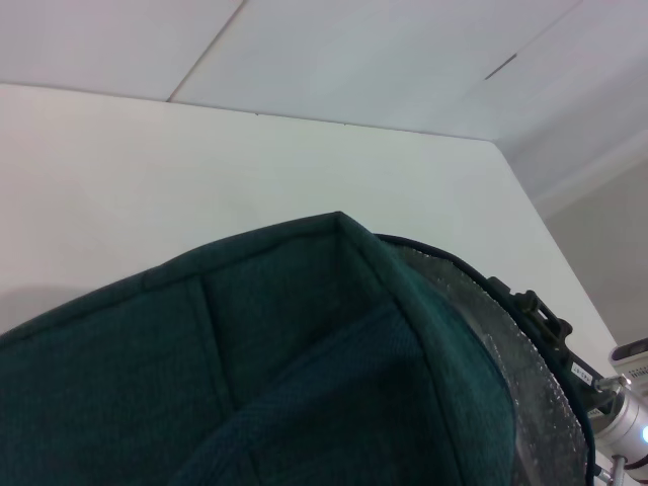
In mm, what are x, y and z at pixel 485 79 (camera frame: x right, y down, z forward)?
(191, -190, 707)

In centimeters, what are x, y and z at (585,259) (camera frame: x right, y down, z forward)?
(68.0, 3.4, 157.8)

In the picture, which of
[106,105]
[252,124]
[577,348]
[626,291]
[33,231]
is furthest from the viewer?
[626,291]

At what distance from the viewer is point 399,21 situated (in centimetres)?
52.8

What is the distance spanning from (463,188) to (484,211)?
0.136ft

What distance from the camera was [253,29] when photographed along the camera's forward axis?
46.1 centimetres

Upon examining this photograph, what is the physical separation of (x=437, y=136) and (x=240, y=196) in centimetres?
38.9

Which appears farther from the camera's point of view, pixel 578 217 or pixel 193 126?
pixel 578 217

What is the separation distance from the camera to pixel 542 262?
2.726ft

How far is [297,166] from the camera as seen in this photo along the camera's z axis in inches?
22.76

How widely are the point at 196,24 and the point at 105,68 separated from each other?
7.1 cm

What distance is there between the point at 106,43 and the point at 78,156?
78mm

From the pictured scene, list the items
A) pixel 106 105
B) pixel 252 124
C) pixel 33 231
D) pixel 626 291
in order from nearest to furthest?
pixel 33 231 < pixel 106 105 < pixel 252 124 < pixel 626 291

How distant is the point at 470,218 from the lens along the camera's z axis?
76.0 cm

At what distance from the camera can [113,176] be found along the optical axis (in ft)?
1.411

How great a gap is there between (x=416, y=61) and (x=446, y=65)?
0.156ft

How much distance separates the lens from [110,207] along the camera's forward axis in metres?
0.415

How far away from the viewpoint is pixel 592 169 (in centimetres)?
134.6

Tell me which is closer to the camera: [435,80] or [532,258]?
[435,80]

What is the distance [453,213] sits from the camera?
0.736 meters

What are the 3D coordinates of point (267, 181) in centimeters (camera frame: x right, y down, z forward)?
(-4.4, -5.7, 53.9)

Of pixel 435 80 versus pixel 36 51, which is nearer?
pixel 36 51

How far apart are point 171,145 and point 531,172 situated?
0.864 meters
